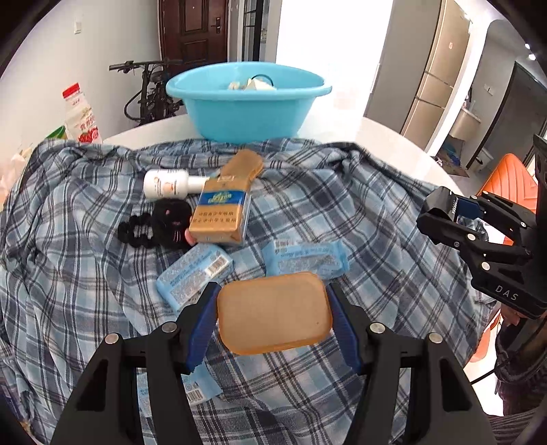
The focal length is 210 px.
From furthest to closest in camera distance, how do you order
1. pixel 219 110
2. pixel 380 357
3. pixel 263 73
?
pixel 263 73, pixel 219 110, pixel 380 357

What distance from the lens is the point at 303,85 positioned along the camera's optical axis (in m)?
0.371

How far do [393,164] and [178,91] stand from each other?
1.386ft

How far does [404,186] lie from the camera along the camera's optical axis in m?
0.299

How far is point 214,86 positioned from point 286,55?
1213mm

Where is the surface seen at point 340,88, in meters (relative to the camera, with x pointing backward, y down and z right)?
(-1.435, -1.235, 0.578)

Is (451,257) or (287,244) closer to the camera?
(287,244)

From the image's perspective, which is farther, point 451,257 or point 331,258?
point 451,257

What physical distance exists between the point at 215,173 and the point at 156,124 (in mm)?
285

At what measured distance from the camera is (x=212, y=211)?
0.208 m

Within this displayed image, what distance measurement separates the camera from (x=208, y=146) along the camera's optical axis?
312mm

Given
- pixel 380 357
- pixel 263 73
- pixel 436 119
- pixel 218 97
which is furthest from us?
pixel 436 119

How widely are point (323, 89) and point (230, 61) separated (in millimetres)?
3841

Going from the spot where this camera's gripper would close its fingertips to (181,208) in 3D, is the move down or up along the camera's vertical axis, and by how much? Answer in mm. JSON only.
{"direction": "up", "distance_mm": 61}

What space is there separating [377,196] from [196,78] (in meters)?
0.423

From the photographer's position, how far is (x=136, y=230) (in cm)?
22.0

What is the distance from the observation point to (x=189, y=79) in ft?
1.068

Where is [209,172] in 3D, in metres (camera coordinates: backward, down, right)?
(-0.297, -0.089, -0.096)

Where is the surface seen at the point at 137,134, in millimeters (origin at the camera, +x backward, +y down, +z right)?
(-379, -229, -319)

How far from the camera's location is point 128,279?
0.191m

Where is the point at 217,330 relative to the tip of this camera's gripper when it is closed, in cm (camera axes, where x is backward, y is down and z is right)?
(-4.2, 5.6, -5.0)

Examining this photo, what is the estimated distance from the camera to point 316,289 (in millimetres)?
107

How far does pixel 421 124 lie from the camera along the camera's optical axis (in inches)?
50.65

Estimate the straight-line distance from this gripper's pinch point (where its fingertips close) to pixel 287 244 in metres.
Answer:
0.085

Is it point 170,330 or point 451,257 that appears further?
point 451,257

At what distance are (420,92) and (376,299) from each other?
5.551ft

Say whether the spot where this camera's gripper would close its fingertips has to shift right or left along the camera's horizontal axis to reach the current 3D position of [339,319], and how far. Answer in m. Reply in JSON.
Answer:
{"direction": "right", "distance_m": 0.031}
